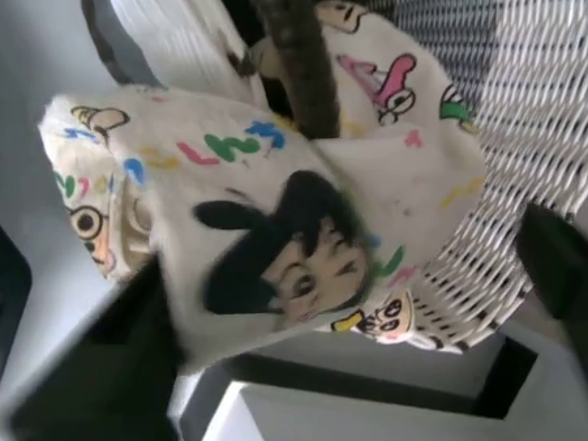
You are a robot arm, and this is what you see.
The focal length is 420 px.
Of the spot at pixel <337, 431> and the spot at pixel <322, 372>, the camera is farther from the spot at pixel <322, 372>.
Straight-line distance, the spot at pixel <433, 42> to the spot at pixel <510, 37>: 0.09 meters.
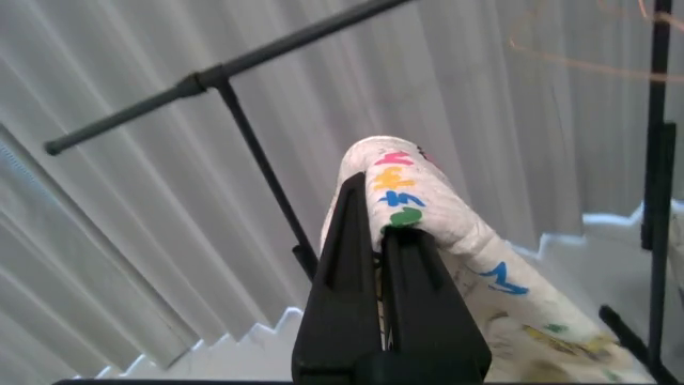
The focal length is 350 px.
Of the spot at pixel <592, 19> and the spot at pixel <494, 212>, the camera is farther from the spot at pixel <494, 212>.
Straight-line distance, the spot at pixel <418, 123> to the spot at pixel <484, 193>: 0.41 meters.
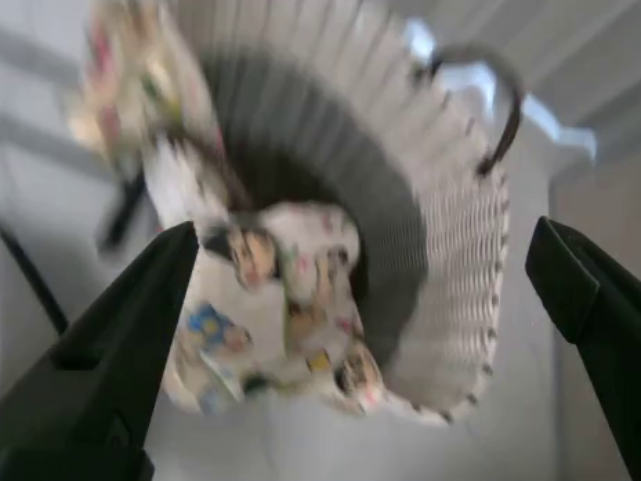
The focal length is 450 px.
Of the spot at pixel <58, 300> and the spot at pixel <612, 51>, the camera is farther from the spot at pixel <612, 51>.
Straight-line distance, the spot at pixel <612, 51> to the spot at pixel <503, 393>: 0.83 meters.
